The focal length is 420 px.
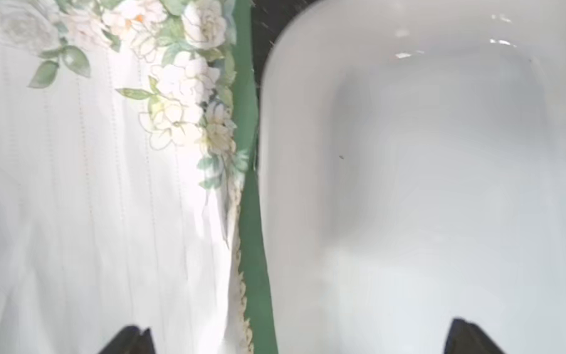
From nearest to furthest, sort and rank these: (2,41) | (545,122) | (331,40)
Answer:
(2,41), (545,122), (331,40)

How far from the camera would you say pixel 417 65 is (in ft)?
0.830

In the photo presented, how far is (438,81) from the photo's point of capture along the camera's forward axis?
245 mm

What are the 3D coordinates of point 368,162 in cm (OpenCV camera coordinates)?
(5.3, -1.0, 26.1)

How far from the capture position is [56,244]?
0.135 meters

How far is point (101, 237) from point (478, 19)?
208mm

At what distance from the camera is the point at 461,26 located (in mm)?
227

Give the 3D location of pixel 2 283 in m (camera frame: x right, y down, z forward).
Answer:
(-0.077, 0.026, 0.126)

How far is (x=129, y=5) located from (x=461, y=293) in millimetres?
203

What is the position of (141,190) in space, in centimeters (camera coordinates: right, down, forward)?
(-4.7, 0.3, 14.6)

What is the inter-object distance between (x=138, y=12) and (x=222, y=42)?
3.0 cm

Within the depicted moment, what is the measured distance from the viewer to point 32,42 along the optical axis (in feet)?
0.433

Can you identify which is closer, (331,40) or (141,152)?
(141,152)

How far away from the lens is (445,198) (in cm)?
23.7

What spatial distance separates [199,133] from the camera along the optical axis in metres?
0.147

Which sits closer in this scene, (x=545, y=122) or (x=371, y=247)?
(x=545, y=122)

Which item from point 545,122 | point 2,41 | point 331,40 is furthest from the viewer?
point 331,40

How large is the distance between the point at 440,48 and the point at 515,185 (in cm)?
8.5

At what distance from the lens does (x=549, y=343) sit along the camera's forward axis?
208 mm

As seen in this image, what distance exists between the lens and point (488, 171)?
22.8cm

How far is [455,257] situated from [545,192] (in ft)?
0.184

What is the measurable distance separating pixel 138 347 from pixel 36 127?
7.6 centimetres
